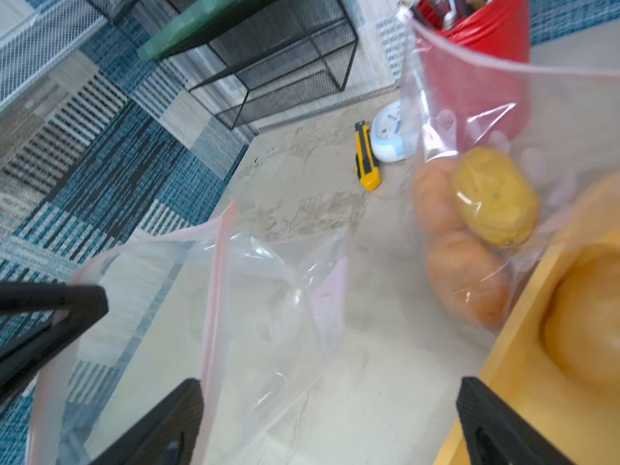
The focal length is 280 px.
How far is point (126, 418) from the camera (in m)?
0.462
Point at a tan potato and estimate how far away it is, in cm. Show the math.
Pixel: (468, 277)
Opposite edges: (444, 306), (493, 255)
Apparent span = √((493 - 444)² + (306 - 255)²) = 71 px
Physical span ≈ 5.7 cm
Depth = focal length · physical span / apparent span = 280 · 5.7 / 71 = 22.5 cm
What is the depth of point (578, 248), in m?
0.204
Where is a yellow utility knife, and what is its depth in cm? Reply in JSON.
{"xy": [366, 163], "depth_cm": 43.9}
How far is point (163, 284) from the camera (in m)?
0.648
